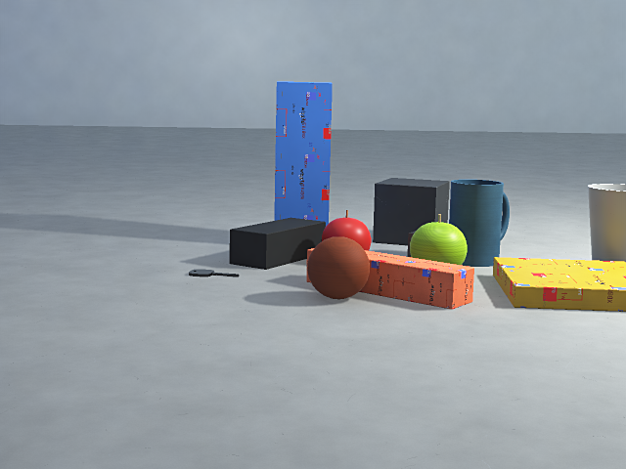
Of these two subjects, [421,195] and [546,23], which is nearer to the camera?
[421,195]

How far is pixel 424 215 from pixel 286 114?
0.24m

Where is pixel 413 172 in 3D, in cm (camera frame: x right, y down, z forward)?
(26.3, -16.3, 242.8)

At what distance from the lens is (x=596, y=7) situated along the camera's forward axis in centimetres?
469.6

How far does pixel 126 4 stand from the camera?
426.8 centimetres

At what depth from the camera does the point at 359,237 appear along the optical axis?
45.52 inches

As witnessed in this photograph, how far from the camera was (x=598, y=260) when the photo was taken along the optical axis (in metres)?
1.15

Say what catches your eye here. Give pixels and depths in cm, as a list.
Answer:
- box (418, 280): 97.5 cm

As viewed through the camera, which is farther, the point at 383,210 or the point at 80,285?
the point at 383,210

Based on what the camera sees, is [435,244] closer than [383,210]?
Yes

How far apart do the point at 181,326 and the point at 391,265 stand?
0.822 feet

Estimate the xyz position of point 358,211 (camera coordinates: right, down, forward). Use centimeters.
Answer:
(8.2, -4.1, 166.5)

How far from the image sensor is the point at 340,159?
2.77 meters

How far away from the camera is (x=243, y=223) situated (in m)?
1.50

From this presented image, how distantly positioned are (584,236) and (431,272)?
0.56 metres

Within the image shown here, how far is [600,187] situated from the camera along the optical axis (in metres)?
1.19

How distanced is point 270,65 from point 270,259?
3.41 metres

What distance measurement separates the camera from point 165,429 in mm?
610
